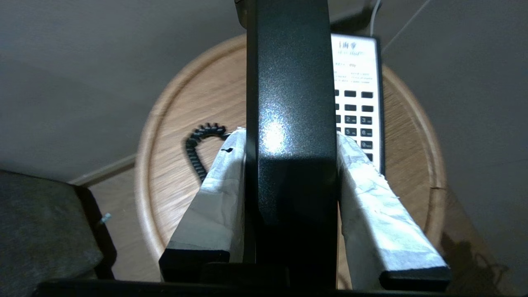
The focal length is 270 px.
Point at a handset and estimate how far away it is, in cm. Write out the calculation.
Position in the image: (291, 123)
Edges: (246, 146), (336, 141)
Size in pixels = √((336 - 246)² + (146 - 141)²) = 90 px
Real size ≈ 3.2 cm
Distance from the camera = focal length × real size / size in pixels = 270 × 3.2 / 90 = 9.6 cm
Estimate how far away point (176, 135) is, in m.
0.352
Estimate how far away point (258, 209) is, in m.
0.088
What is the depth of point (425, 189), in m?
0.369
